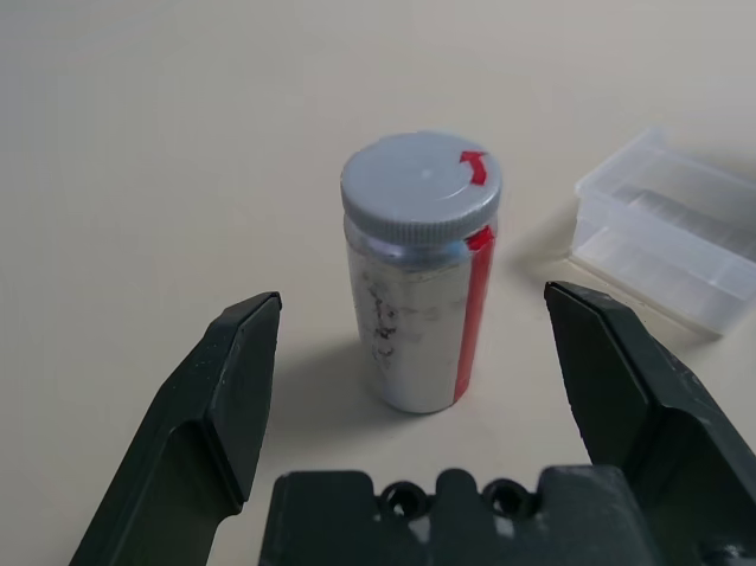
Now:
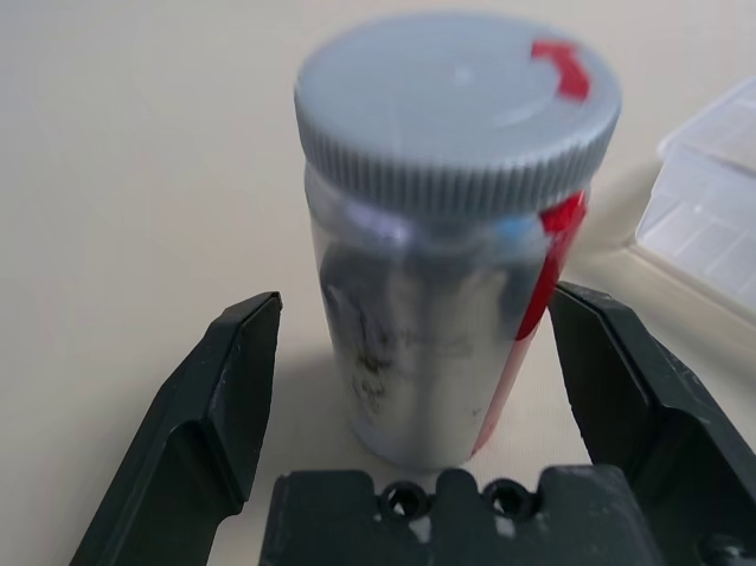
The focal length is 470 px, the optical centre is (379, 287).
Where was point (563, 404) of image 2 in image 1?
[519, 369]
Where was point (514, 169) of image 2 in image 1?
[453, 217]
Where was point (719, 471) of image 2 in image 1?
on the gripper
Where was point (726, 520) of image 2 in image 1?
on the gripper
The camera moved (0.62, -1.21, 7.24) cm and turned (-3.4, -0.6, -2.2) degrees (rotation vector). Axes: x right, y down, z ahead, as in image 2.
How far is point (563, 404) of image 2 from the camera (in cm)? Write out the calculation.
Same point in image 1: (519, 369)
Lens distortion: small
Without the rotation = (519, 369) rotated by (3.4, 0.6, 2.2) degrees = (520, 346)
Disparity in y = 346 - 404 = -58 px
Pixels from centre = 346 - 287 = 59 px
Depth = (focal length * move down - pixels from centre * move ahead) / disparity = (470 * (-1.21) - 59 * 7.24) / (-58) = (-568.7 - 427.16) / (-58) = -995.86 / (-58) = 17.2 cm
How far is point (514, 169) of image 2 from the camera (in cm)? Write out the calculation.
Same point in image 1: (453, 217)
Lens distortion: small
Without the rotation = (453, 217) rotated by (3.4, 0.6, 2.2) degrees = (462, 191)
Disparity in x = 462 - 514 = -52 px
Pixels from centre = 462 - 379 = 83 px
Depth = (focal length * move right - pixels from centre * move ahead) / disparity = (470 * 0.62 - 83 * 7.24) / (-52) = (291.4 - 600.92) / (-52) = -309.52 / (-52) = 6.0 cm
